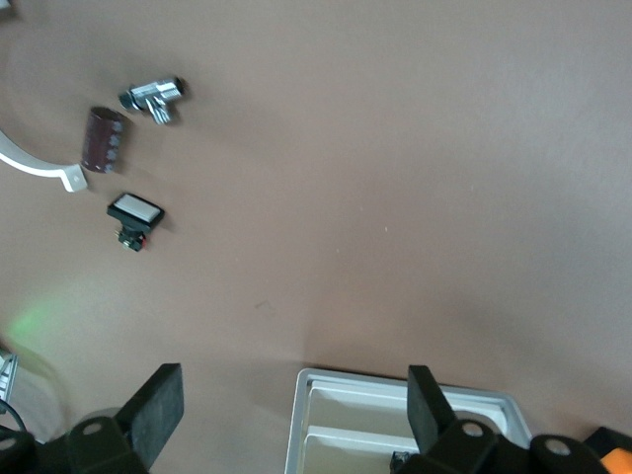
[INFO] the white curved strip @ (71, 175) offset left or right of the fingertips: Left by 0.256 m.
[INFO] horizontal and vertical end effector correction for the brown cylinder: Left by 0.201 m; up by 0.152 m.
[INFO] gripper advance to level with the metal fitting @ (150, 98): 0.211 m.
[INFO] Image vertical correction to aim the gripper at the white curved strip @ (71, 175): Up.
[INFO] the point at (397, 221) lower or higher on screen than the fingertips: Higher.
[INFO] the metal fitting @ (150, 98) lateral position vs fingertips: Left by 0.149 m.
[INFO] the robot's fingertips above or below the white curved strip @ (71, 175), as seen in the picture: Below.
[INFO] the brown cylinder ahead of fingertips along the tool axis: 0.223 m.
